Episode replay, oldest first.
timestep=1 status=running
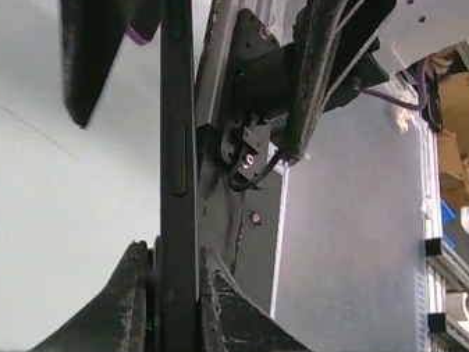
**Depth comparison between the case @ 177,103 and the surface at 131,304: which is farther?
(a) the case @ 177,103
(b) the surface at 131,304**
(a) the case @ 177,103

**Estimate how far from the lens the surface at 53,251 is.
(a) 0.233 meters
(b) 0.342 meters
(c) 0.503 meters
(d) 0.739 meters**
(b) 0.342 meters

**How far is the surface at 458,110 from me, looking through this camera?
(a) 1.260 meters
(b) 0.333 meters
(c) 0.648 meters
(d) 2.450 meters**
(d) 2.450 meters

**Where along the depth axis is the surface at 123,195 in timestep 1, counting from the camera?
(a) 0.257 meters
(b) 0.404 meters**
(b) 0.404 meters

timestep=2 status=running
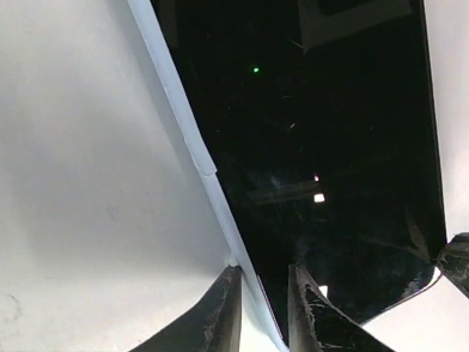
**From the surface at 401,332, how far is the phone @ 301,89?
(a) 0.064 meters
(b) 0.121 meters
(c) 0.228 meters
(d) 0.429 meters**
(b) 0.121 meters

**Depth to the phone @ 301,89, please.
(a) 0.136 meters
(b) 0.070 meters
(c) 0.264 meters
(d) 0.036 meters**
(a) 0.136 meters

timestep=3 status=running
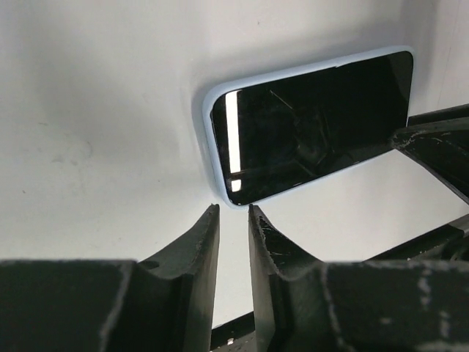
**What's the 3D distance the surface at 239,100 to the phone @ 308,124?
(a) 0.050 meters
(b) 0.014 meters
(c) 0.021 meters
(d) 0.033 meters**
(a) 0.050 meters

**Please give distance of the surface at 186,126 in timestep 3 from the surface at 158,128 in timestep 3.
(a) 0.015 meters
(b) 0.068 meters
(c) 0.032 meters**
(a) 0.015 meters

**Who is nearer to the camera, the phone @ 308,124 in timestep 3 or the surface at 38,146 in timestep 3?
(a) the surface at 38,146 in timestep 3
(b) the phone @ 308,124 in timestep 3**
(a) the surface at 38,146 in timestep 3

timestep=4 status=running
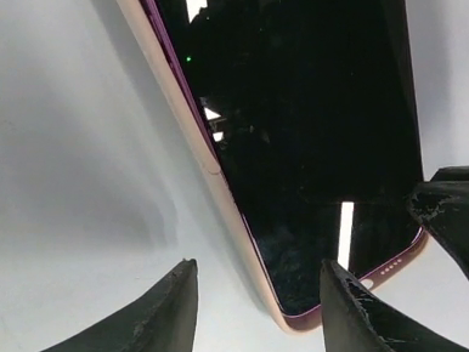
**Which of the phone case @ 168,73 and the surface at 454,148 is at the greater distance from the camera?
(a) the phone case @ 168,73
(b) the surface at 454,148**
(b) the surface at 454,148

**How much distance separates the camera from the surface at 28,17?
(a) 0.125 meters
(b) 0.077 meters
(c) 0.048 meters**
(a) 0.125 meters

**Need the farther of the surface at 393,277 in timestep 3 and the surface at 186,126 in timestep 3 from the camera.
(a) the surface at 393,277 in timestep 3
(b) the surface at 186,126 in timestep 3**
(b) the surface at 186,126 in timestep 3

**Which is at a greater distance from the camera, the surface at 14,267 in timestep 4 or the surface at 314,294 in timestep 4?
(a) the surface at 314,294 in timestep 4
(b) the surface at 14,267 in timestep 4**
(a) the surface at 314,294 in timestep 4

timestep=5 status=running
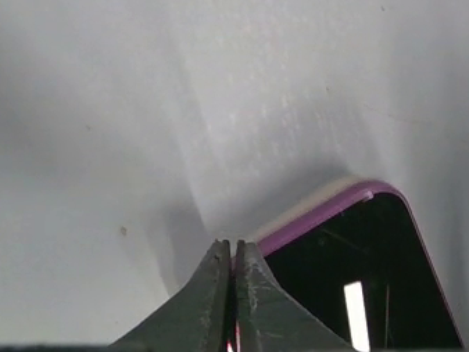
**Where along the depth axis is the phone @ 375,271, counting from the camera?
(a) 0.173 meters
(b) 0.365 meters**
(a) 0.173 meters

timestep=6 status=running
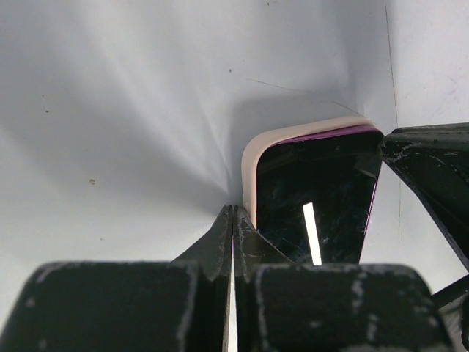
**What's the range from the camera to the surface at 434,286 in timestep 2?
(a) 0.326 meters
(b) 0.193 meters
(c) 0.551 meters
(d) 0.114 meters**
(b) 0.193 meters

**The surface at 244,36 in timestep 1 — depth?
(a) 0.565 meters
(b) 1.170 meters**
(a) 0.565 meters

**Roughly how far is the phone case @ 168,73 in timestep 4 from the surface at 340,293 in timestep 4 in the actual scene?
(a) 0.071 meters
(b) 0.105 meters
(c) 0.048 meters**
(a) 0.071 meters

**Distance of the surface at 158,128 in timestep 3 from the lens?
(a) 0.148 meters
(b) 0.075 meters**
(a) 0.148 meters

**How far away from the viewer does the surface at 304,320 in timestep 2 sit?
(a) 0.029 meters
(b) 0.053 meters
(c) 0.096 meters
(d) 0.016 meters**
(c) 0.096 meters

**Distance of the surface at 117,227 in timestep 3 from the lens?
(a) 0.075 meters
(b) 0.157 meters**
(b) 0.157 meters

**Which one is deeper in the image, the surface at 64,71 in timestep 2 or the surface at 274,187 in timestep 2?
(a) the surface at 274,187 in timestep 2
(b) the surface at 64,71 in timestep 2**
(a) the surface at 274,187 in timestep 2

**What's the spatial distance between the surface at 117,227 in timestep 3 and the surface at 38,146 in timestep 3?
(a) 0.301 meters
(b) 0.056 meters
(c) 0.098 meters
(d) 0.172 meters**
(b) 0.056 meters

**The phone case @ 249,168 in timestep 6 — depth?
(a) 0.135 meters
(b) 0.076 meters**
(a) 0.135 meters

